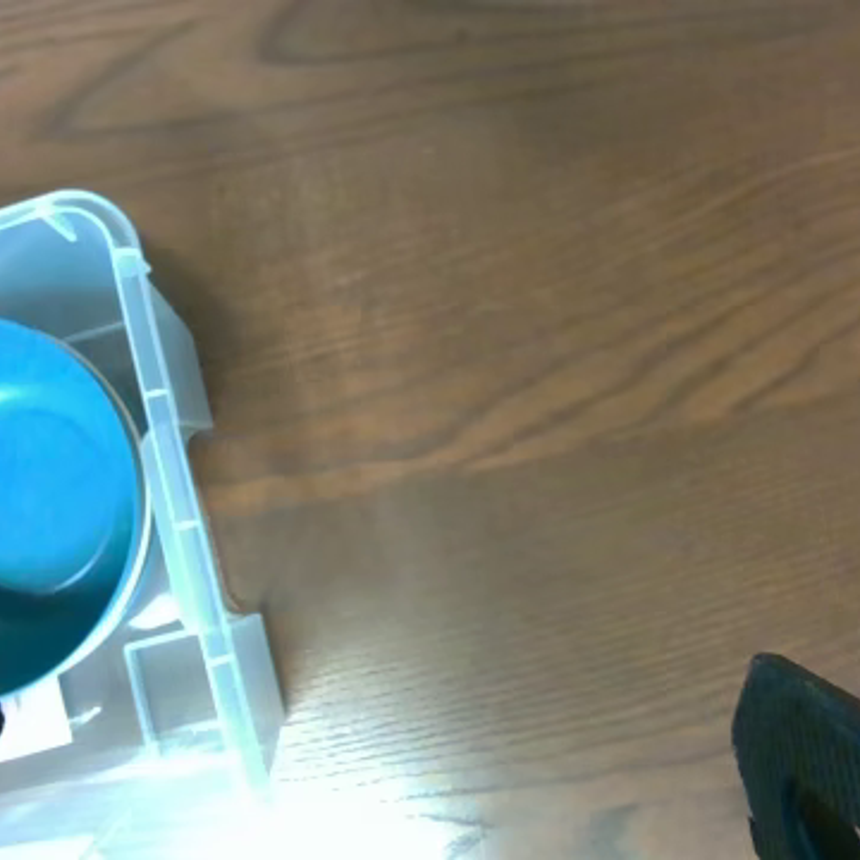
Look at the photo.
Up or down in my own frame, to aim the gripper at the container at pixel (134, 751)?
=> It's down.
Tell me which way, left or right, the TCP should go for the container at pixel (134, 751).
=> My answer: left.
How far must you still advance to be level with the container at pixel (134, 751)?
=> Looks like 9 inches.
